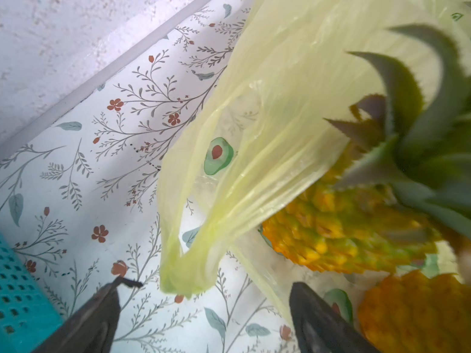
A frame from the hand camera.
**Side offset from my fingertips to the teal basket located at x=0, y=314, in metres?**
left by 0.130 m

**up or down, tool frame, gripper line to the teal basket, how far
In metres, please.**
down by 0.038 m

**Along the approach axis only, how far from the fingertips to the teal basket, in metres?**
0.013 m

